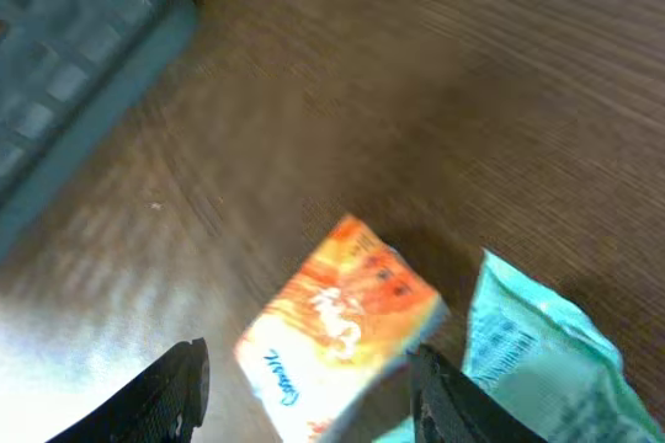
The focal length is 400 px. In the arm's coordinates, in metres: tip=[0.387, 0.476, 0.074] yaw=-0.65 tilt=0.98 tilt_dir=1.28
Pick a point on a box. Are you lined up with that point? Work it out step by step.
Box: at (341, 315)
Spot straight below the gripper: (367, 383)
Gap right in the picture ≈ -0.007 m
Gap up in the picture ≈ 0.024 m
Picture right, in the arm's axes = (cos(yaw), sin(yaw)) = (cos(-0.65), sin(-0.65)) = (0.796, -0.605)
Picture up, in the arm's axes = (-sin(yaw), cos(yaw)) = (0.605, 0.796)
Move = gap right × picture right + gap up × picture up = -0.007 × (0.796, -0.605) + 0.024 × (0.605, 0.796) = (0.009, 0.023) m
Goal = tip + move = (0.387, 0.476) + (0.009, 0.023) = (0.396, 0.499) m
Length of the move = √(0.009² + 0.023²) = 0.025 m
Lined up (within 0.02 m)? 0.025 ≥ 0.02, so no
